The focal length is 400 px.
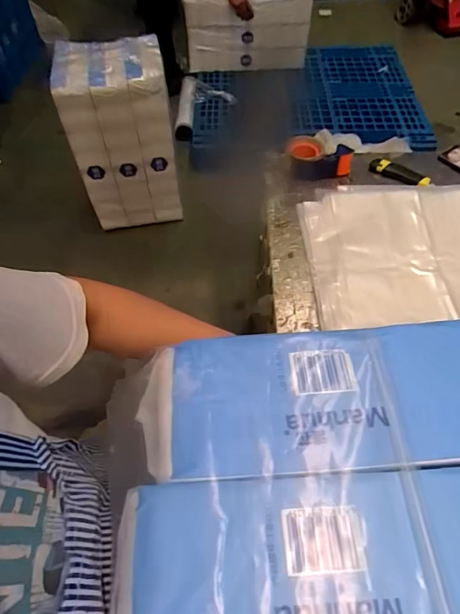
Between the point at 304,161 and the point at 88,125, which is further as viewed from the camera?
the point at 88,125

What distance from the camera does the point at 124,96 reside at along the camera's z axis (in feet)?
4.679

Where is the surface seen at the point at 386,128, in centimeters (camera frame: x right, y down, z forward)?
(89.0, -101.4, 227.2)

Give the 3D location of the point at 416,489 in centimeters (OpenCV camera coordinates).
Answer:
(14.5, 14.2, 31.3)

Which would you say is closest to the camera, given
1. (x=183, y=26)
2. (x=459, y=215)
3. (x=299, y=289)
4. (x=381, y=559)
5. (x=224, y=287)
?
(x=381, y=559)

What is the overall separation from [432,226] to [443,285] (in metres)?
0.151

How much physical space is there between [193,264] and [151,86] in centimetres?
88.0

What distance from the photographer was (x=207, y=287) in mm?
2082

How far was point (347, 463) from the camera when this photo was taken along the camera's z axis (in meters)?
0.323

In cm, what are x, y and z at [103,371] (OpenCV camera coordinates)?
(-47.2, 24.3, 150.4)

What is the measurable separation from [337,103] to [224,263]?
1298 millimetres

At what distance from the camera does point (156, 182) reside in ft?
5.902

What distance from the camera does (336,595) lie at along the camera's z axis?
0.899 feet

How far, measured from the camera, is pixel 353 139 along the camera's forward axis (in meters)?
1.172

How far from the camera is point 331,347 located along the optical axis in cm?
38.0

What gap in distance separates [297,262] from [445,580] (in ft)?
2.024

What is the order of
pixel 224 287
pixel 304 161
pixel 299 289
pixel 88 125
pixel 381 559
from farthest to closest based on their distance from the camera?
pixel 224 287
pixel 88 125
pixel 304 161
pixel 299 289
pixel 381 559

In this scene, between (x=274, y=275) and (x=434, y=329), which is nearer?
(x=434, y=329)

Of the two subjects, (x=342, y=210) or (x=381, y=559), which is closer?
(x=381, y=559)

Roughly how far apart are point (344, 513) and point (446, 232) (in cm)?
73.6

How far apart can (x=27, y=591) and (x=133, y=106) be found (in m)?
1.528

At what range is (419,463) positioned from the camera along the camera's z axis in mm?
324

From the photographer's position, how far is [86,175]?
5.585 ft
